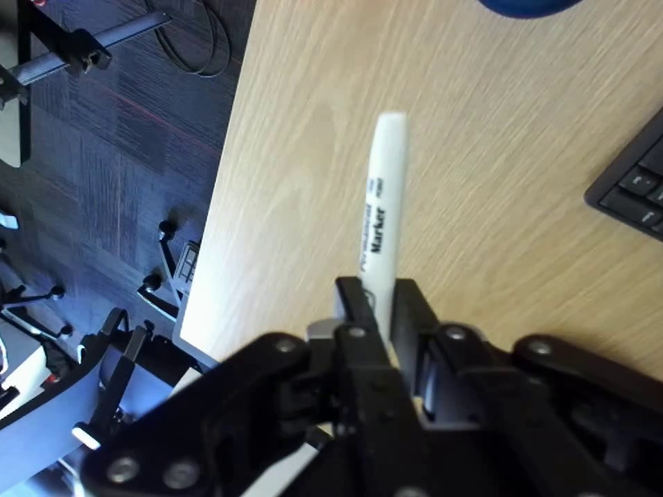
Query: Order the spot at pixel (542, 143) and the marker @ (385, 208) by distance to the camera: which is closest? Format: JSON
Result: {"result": "marker @ (385, 208)"}
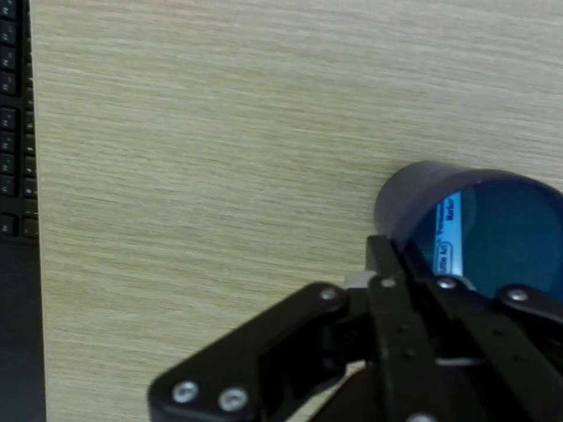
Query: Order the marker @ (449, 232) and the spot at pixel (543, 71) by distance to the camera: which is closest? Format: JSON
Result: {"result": "marker @ (449, 232)"}
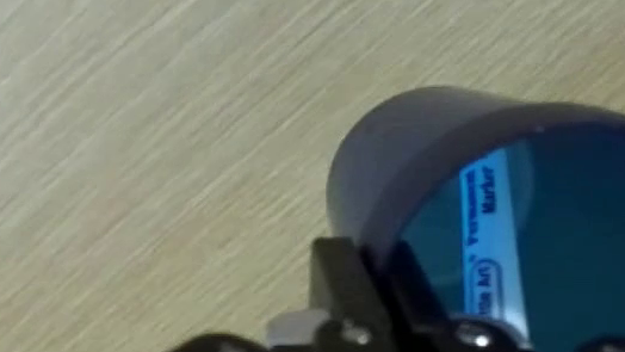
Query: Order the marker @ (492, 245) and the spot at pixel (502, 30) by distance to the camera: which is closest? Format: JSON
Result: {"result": "marker @ (492, 245)"}
